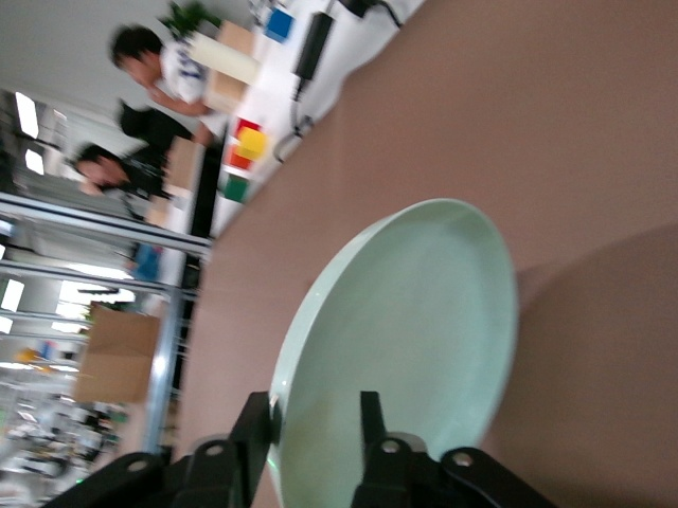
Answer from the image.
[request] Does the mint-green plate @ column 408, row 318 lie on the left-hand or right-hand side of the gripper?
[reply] right
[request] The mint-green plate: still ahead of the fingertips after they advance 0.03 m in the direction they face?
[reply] Yes
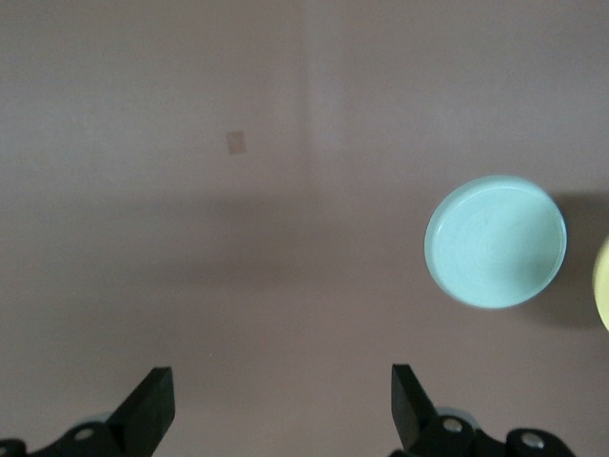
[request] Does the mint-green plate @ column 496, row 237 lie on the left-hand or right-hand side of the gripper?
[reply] right
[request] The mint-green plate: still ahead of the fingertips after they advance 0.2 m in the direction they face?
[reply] Yes
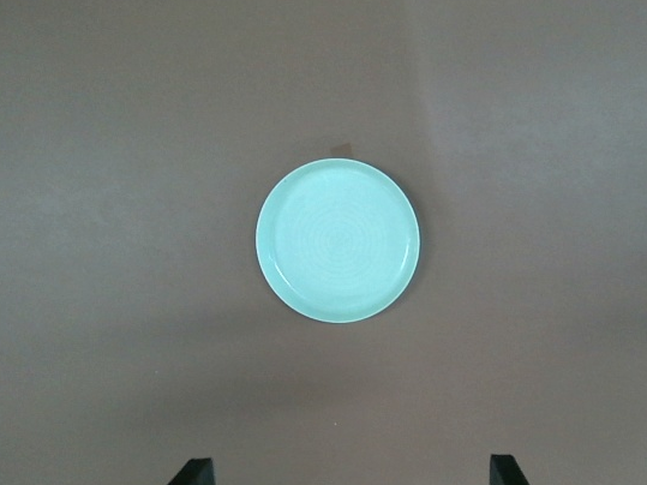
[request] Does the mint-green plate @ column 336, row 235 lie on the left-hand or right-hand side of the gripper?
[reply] left
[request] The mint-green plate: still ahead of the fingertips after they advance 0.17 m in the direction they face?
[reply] Yes
